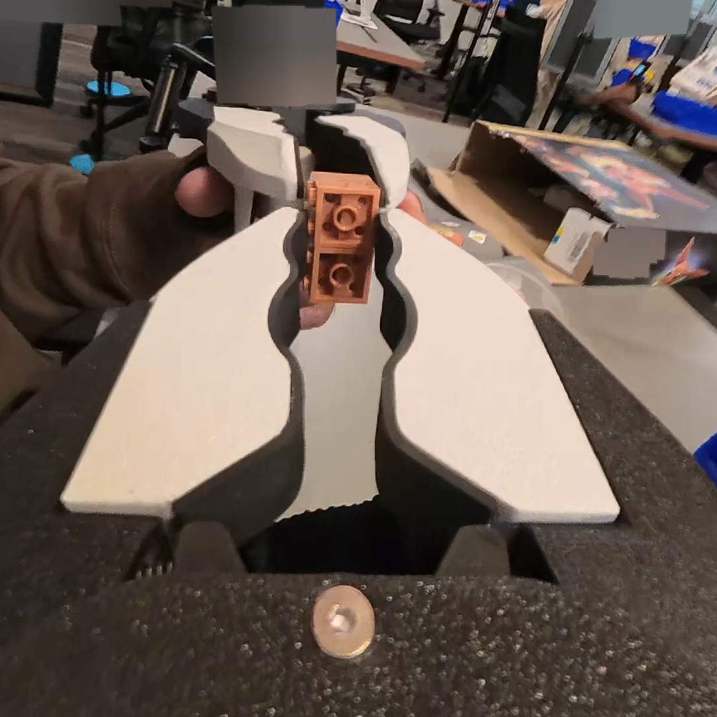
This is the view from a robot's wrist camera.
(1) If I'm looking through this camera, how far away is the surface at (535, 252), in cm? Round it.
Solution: 57
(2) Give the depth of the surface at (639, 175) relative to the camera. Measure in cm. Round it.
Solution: 66
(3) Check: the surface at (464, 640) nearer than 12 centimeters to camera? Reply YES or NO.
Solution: YES
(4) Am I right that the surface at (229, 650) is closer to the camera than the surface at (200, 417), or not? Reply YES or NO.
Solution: YES
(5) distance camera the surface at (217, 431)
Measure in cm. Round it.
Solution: 7
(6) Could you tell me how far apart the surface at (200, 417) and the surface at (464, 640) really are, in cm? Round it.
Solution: 4
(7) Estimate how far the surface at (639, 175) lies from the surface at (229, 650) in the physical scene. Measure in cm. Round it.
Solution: 76
